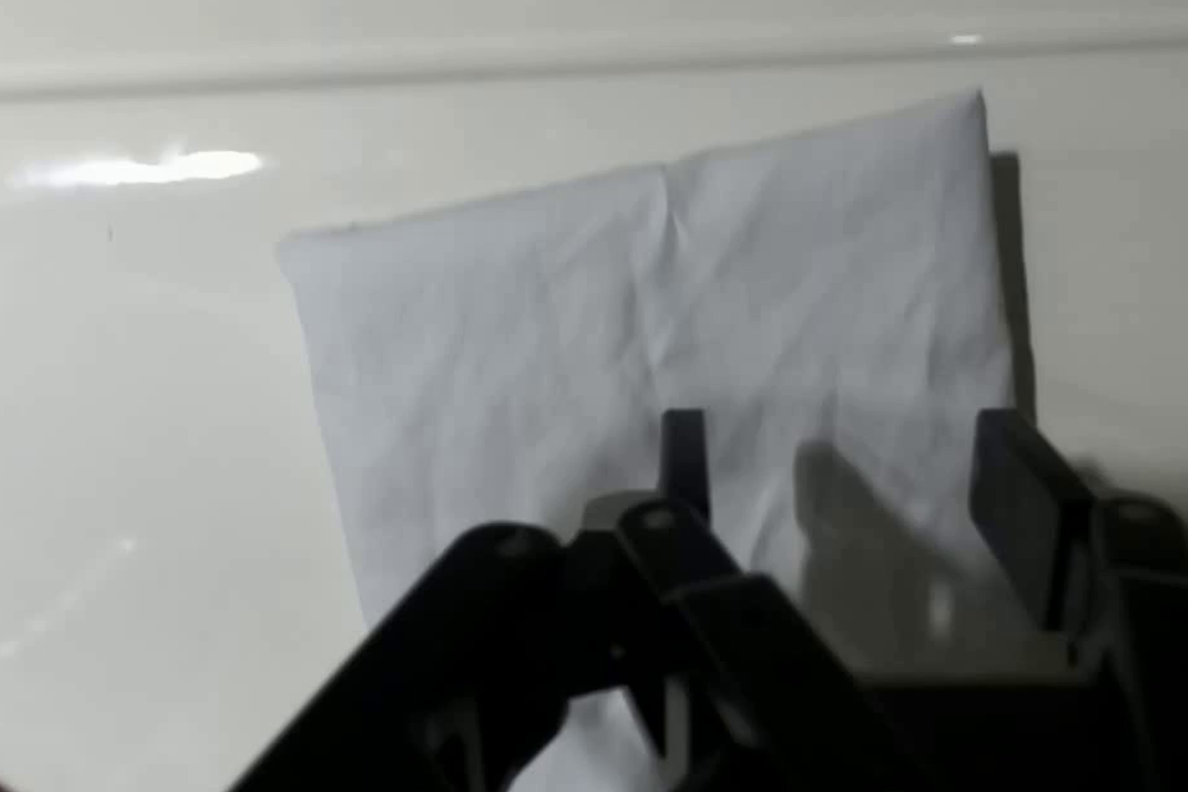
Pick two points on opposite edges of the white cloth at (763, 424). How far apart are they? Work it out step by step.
Physical size ≈ 16.7 cm
Opposite edges: (341, 514), (1009, 372)
Size in pixels = √((1009 - 341)² + (514 - 372)²) = 683 px
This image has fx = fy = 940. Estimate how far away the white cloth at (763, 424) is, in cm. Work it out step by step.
Depth = focal length · physical size / size in pixels = 940 · 16.7 / 683 = 23.0 cm
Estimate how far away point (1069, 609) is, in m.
0.132
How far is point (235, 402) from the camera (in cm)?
24.2
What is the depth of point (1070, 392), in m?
0.249
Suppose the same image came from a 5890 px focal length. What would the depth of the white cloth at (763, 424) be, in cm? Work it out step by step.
Depth = focal length · physical size / size in pixels = 5890 · 16.7 / 683 = 144.0 cm
